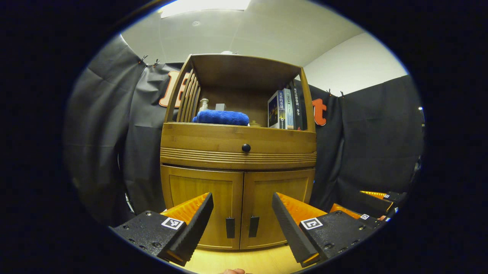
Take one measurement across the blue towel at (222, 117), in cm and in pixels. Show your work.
True size ≈ 17.2 cm
Edges: (196, 115), (248, 119)
Size in pixels = √((248 − 196)² + (119 − 115)²) = 52 px
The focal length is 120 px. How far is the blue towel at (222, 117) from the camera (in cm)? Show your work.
Distance from the camera = focal length × true size / size in pixels = 120 × 17.2 / 52 = 39.7 cm
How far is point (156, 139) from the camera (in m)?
0.549
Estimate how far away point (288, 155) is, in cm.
35.5
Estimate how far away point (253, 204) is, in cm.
35.3
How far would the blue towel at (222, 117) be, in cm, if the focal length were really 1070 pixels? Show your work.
Distance from the camera = focal length × true size / size in pixels = 1070 × 17.2 / 52 = 353.9 cm
